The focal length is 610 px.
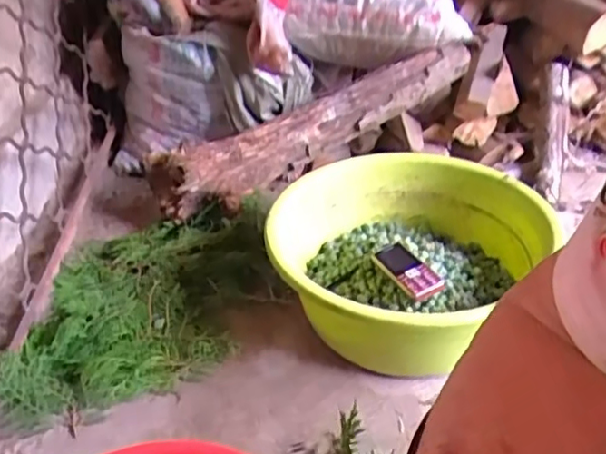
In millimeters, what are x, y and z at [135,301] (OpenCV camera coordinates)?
(-286, 128, 1047)

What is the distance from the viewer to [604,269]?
0.278 m

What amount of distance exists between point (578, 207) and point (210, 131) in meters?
0.834

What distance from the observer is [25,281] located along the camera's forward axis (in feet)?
3.342

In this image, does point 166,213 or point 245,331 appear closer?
point 245,331

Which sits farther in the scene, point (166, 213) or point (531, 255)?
point (166, 213)

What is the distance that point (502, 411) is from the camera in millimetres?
266

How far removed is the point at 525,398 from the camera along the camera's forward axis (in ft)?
0.880

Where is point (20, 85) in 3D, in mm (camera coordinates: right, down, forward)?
(-512, -255, 1108)

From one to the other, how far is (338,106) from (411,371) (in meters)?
0.607

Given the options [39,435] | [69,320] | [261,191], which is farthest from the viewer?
[261,191]

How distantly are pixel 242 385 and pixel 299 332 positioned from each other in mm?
143

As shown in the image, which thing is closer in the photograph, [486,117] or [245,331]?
[245,331]

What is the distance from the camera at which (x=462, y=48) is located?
133.5 centimetres

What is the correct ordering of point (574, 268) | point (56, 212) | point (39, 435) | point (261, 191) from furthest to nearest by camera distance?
point (261, 191) → point (56, 212) → point (39, 435) → point (574, 268)

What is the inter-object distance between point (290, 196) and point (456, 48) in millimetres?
562

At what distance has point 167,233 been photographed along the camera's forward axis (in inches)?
47.29

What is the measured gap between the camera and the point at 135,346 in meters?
0.979

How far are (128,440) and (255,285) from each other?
370mm

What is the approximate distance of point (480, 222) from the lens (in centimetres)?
111.9

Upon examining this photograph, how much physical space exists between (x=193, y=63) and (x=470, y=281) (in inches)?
31.02

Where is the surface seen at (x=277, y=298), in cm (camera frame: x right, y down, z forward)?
(-4.6, 12.6, 107.9)

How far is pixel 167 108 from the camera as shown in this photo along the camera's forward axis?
1461 millimetres
